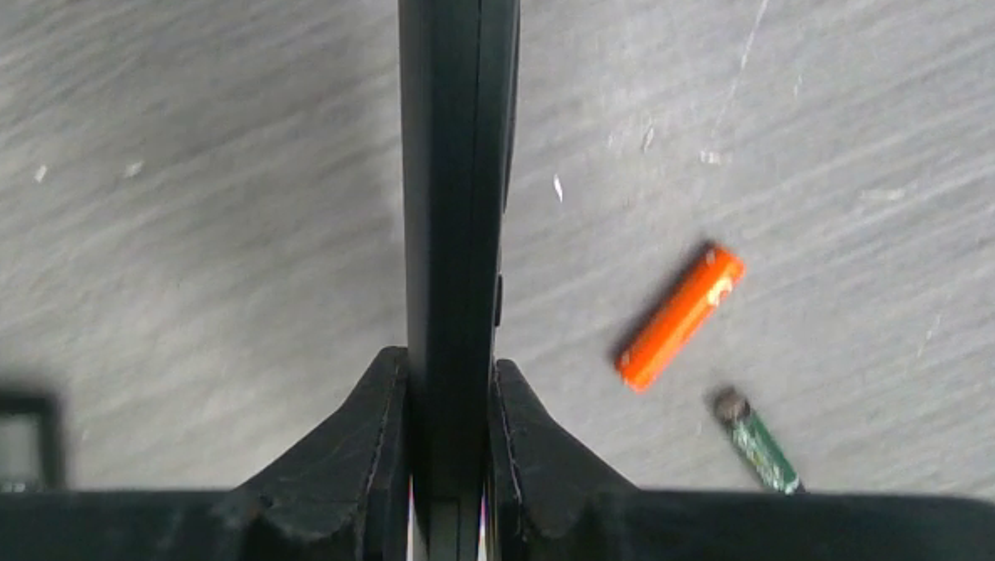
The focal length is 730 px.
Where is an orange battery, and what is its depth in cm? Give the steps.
Location: (710, 281)
Edges: (626, 381), (732, 255)
Size in the image = √((732 − 626)² + (381 − 255)²) = 165 px
Physical size ≈ 4.3 cm
Depth = focal length × physical size ÷ size in the image = 730 × 4.3 ÷ 165 = 19.0 cm
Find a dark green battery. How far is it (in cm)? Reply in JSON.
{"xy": [740, 420], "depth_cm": 20.6}
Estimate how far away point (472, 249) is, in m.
0.09
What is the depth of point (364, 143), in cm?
17.7
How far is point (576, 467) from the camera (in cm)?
8.8
